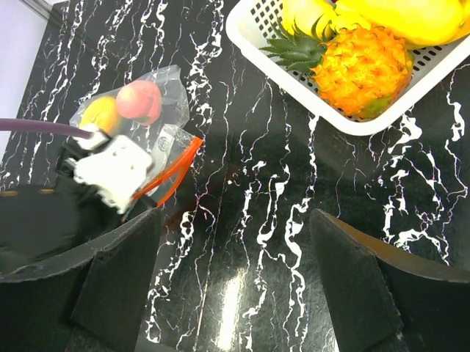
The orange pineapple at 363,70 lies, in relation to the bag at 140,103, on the right side of it in the image.
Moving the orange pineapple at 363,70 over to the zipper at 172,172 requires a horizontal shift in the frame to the left.
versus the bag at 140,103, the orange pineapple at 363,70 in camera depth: closer
